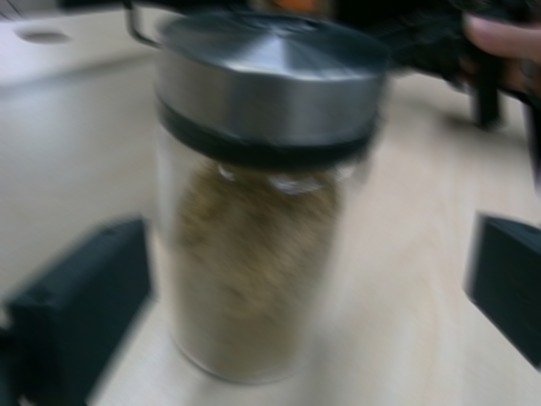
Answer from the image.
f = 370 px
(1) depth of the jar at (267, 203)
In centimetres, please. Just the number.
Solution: 11.6
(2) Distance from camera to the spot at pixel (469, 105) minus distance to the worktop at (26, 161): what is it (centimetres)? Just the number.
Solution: 23.3
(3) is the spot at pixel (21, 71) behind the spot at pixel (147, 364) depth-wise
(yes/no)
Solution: Yes
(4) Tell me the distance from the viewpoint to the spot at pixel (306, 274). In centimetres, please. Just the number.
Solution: 13.7
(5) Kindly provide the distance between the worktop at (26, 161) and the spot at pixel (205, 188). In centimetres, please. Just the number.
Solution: 23.9
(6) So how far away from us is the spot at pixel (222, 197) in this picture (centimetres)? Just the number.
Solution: 11.6
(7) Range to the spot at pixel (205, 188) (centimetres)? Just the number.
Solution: 11.7
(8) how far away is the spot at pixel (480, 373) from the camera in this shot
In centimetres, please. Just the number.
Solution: 18.5
